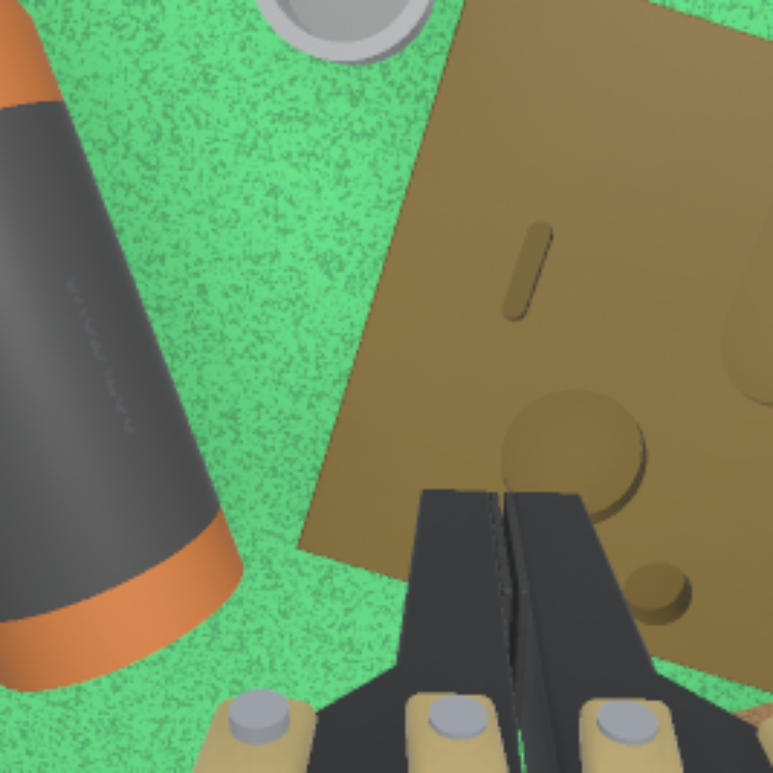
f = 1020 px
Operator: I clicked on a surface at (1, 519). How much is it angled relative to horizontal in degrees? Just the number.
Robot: 2
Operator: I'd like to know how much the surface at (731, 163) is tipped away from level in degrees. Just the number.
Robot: 0
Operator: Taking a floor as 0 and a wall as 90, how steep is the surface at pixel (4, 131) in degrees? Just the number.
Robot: 55
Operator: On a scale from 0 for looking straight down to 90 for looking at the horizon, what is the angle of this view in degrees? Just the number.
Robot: 16
